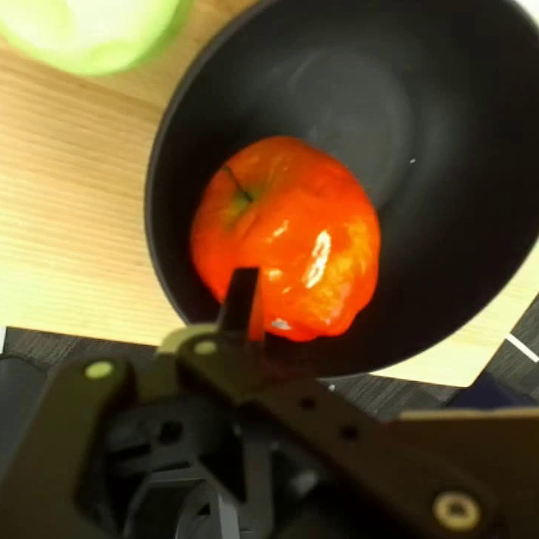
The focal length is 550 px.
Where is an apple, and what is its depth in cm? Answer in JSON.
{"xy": [287, 219], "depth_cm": 19.4}
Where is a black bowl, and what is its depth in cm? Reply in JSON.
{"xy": [412, 84], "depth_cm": 25.3}
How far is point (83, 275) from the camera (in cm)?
26.0
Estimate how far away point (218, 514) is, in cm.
114.4
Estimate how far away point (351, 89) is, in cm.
24.8
